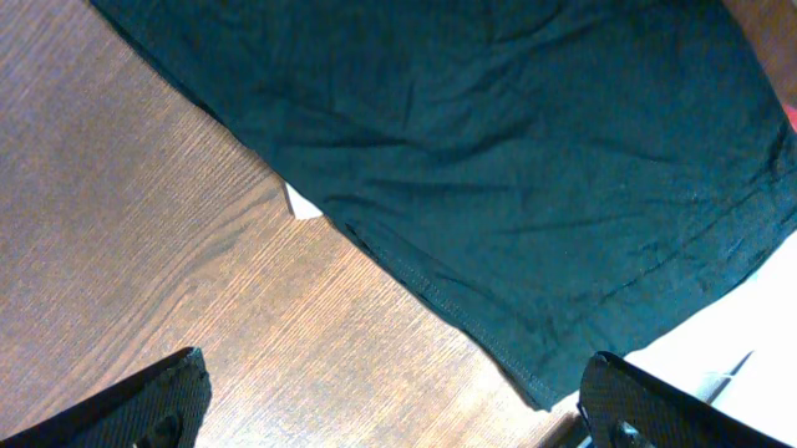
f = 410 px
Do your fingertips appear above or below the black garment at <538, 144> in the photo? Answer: below
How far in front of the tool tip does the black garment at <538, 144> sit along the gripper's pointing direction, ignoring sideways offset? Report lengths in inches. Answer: 9.1 inches
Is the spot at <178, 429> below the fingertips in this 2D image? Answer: yes
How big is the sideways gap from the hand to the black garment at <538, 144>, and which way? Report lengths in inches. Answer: right: 4.2 inches
